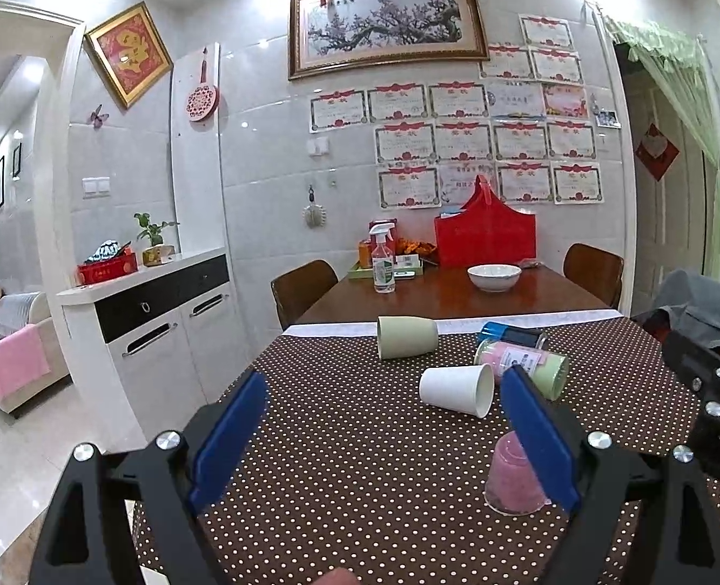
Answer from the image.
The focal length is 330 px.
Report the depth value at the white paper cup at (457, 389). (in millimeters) 401 millimeters, roughly.
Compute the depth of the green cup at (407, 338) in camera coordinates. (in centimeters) Its depth is about 58.5 centimeters.
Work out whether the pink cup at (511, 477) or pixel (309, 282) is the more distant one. It would be pixel (309, 282).
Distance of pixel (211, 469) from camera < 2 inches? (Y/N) N
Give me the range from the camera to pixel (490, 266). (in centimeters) About 105.0 centimeters.
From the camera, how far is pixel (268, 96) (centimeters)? It's 143.9 centimeters away.
